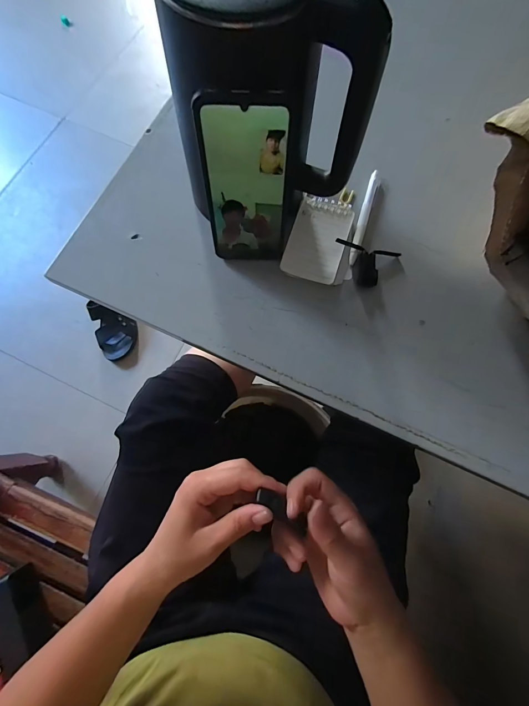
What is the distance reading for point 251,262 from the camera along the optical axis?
0.391 m

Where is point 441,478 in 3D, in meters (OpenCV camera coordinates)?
(0.463, 0.328, 0.844)

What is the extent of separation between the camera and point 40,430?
90.9 cm

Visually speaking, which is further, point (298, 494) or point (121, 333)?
point (121, 333)

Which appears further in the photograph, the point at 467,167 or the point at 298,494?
the point at 467,167

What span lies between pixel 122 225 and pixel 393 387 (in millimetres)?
380

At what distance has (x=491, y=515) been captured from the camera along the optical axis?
82.3 centimetres

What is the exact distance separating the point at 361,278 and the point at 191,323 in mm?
207

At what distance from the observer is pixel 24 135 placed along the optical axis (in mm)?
1291

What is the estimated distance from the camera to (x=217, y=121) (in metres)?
0.255

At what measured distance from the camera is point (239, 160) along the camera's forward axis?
0.932ft

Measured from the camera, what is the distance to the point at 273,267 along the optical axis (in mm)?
387

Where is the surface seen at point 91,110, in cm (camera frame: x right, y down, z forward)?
(-67.9, -95.1, 126.4)

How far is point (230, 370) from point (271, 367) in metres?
0.157

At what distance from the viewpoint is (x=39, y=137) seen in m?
1.296

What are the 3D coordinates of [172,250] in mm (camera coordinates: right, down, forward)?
(-114, -127, 399)

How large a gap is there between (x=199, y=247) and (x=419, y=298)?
27.3 centimetres

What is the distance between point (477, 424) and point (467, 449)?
0.031 meters

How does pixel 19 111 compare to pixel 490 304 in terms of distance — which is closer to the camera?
pixel 490 304

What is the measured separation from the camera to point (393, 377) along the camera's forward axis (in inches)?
14.21

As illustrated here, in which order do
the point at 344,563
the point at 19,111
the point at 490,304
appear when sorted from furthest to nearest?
the point at 19,111, the point at 490,304, the point at 344,563

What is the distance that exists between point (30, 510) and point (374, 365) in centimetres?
61.8

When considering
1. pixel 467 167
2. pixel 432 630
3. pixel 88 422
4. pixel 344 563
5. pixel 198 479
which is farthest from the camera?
pixel 88 422
